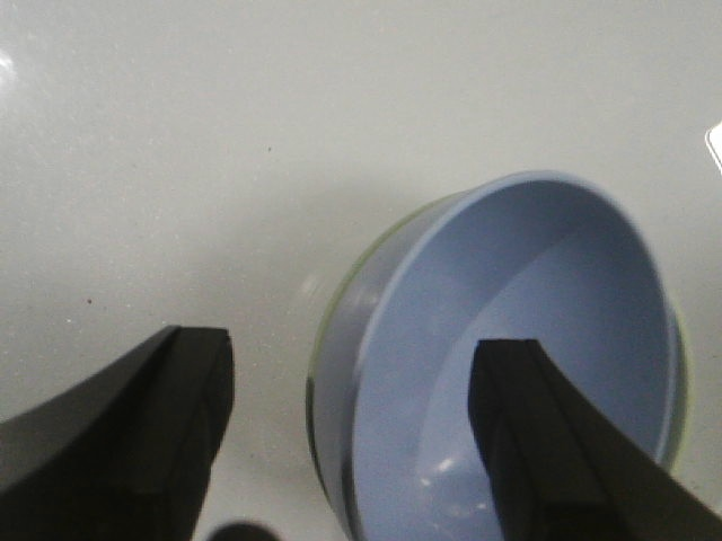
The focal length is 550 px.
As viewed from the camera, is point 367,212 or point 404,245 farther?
point 367,212

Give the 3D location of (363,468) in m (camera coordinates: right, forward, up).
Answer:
(0.001, 0.188, -0.075)

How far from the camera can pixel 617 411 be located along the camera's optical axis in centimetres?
20.5

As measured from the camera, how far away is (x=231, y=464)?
212mm

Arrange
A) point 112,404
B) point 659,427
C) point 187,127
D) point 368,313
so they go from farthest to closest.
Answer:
point 187,127
point 659,427
point 368,313
point 112,404

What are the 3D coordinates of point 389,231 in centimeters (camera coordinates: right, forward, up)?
(1.1, 22.8, 0.6)

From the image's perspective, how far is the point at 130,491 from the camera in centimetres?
7.0

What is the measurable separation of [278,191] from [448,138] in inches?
3.03

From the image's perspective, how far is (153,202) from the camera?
21.3 cm

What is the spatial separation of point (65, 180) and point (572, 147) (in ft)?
0.691

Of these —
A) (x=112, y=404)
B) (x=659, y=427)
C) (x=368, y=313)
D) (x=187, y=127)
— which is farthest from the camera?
(x=187, y=127)

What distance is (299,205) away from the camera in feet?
0.735

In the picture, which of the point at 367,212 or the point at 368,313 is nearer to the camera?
the point at 368,313

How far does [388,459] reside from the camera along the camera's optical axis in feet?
0.642

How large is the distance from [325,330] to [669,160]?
18.1 centimetres

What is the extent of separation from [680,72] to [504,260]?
143 mm

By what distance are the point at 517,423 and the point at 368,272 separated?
0.124 meters

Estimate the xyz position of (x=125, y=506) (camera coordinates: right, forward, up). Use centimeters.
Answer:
(-3.0, 7.0, -3.3)

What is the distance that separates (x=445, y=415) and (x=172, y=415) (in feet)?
0.469

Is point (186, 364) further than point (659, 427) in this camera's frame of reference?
No

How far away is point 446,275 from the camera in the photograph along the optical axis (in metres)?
0.206

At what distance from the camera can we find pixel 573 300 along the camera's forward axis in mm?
213

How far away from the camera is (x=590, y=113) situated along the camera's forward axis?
0.833 ft
